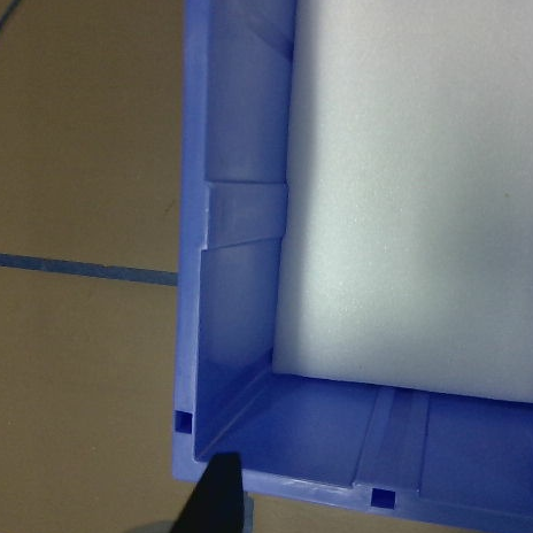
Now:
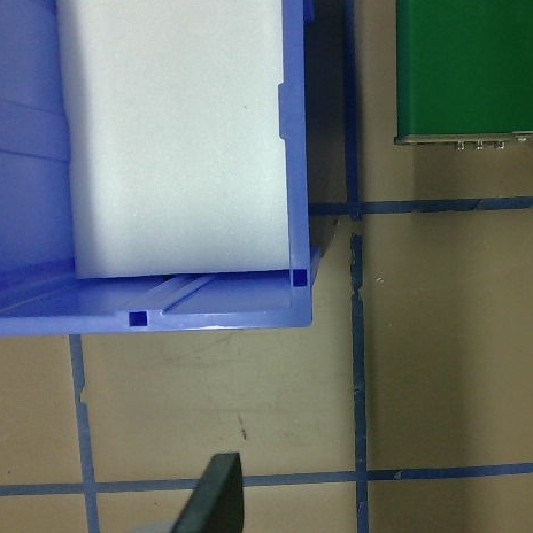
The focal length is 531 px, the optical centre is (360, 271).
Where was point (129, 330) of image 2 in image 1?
[367, 509]
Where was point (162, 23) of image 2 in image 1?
[419, 81]
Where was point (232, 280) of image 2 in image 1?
[457, 408]
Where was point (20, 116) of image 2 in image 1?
[251, 197]
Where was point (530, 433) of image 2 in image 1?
out of view
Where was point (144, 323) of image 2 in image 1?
[389, 505]
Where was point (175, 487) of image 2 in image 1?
out of view
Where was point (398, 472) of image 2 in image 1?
out of view
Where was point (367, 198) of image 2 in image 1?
out of view
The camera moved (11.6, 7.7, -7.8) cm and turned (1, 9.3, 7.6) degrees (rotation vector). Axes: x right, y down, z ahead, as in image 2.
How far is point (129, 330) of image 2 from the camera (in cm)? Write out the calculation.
Same point in image 1: (367, 509)
Lens distortion: small
Corrected for the turn = (367, 509) rotated by (-1, -9.3, -7.6) degrees = (313, 524)
Shift in y = 524 - 330 = 194 px
Pixels from centre = 524 - 271 = 253 px
Depth = (focal length * move down - pixels from centre * move ahead) / shift = (531 * 7.7 - 253 * (-7.8)) / 194 = (4088.7 - (-1973.4)) / 194 = 6062.1 / 194 = 31.2 cm
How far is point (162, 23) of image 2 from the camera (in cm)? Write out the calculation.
Same point in image 1: (419, 81)
Lens distortion: small
Corrected for the turn = (419, 81) rotated by (-1, -9.3, -7.6) degrees = (308, 91)
Shift in x = 308 - 162 = 146 px
Pixels from centre = 308 - 360 = -52 px
Depth = (focal length * move right - pixels from centre * move ahead) / shift = (531 * 11.6 - (-52) * (-7.8)) / 146 = (6159.6 - 405.6) / 146 = 5754 / 146 = 39.4 cm
